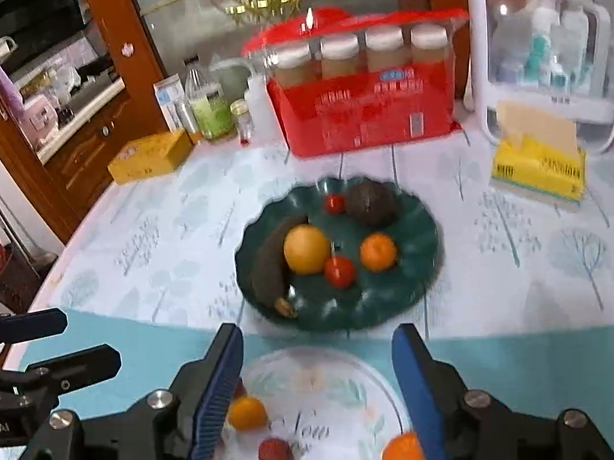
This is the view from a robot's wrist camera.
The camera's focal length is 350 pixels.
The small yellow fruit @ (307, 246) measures 51 millimetres across.
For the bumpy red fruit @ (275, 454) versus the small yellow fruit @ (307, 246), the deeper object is the small yellow fruit.
